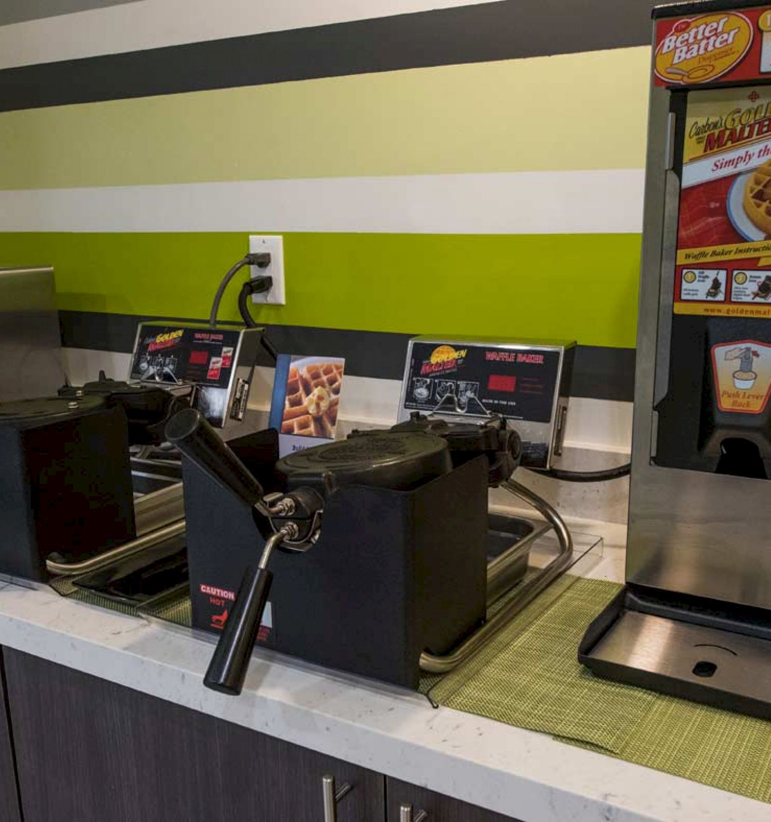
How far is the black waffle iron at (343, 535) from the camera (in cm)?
79.5
